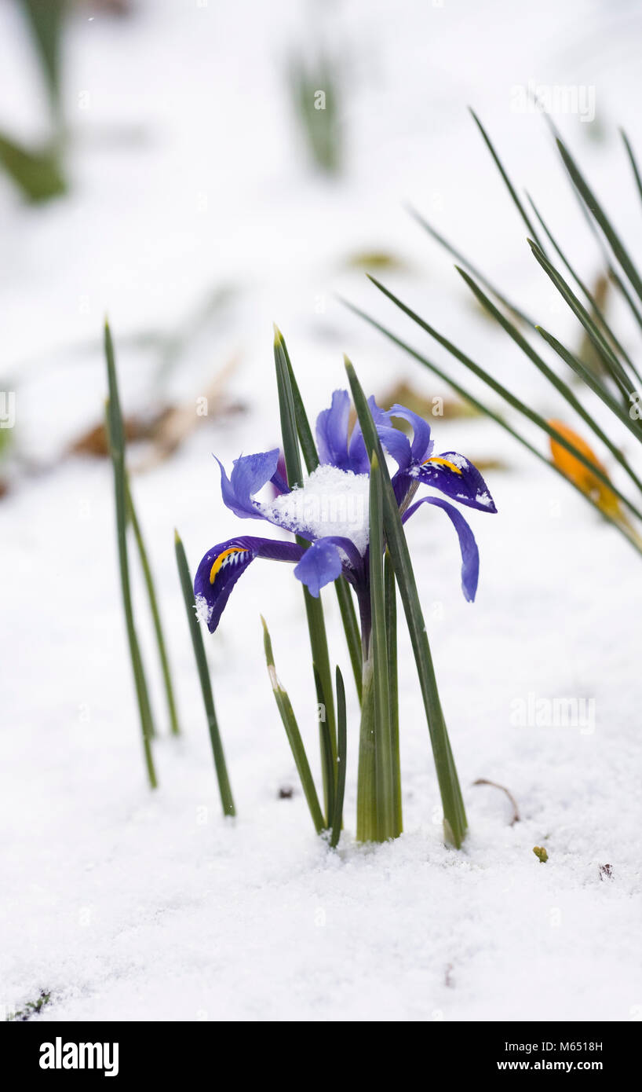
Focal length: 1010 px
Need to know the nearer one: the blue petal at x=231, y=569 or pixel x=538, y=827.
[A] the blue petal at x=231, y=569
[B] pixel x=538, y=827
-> A
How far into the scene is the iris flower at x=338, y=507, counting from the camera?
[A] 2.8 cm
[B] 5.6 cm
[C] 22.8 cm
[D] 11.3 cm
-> C
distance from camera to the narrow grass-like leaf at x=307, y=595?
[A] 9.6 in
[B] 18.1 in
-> A
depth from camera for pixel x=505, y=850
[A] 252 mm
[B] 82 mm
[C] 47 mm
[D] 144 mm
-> A
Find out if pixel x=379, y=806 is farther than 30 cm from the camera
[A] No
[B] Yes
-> A
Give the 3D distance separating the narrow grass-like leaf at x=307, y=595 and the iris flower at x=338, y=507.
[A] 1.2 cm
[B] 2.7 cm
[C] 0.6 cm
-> B
